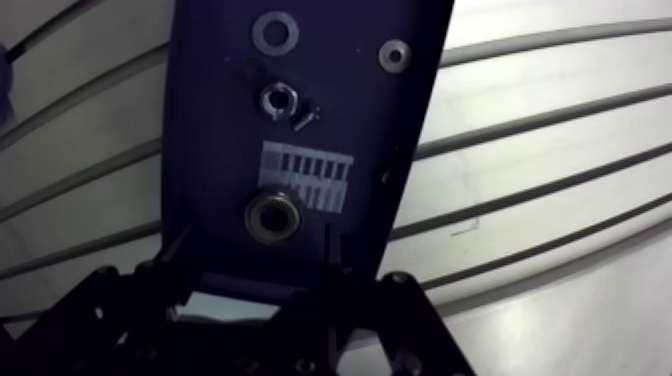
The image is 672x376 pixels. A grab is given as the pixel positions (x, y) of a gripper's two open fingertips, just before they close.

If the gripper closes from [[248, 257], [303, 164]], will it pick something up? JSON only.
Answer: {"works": true}

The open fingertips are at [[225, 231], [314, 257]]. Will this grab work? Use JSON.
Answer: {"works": false, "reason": "slips"}

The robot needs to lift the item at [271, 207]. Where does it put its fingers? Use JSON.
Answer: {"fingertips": [[230, 203], [324, 225]]}

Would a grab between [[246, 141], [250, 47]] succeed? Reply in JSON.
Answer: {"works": false, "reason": "slips"}

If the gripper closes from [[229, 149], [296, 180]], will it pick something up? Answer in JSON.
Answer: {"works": false, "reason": "misses"}

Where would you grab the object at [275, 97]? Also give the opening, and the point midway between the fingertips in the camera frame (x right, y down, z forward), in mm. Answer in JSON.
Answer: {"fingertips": [[245, 79], [314, 117]], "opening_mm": 41, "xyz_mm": [-27, -52, 192]}

